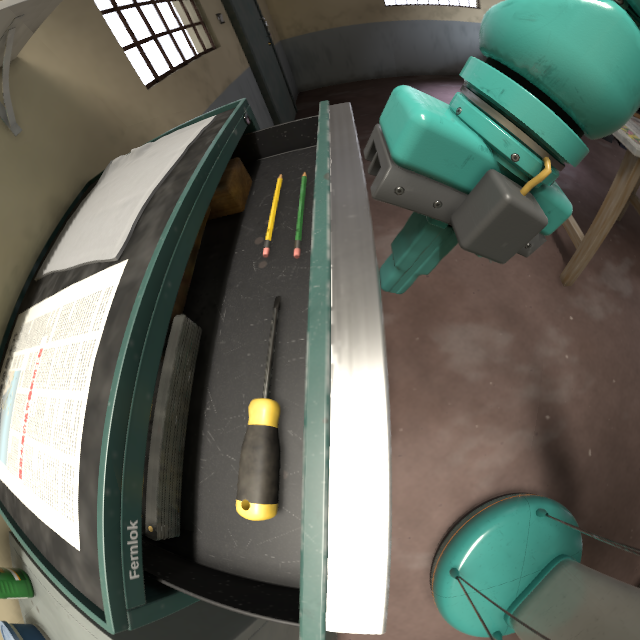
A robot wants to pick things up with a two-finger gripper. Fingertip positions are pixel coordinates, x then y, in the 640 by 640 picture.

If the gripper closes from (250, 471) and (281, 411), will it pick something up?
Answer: No

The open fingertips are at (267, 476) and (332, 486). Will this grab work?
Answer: No

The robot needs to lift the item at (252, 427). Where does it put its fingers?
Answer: [[232, 491], [296, 428]]

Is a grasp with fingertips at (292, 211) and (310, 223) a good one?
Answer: No

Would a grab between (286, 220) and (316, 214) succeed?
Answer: Yes

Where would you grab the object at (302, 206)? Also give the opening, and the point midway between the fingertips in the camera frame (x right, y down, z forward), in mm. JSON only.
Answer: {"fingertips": [[288, 218], [315, 213]], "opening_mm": 36, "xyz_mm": [-23, -134, 352]}

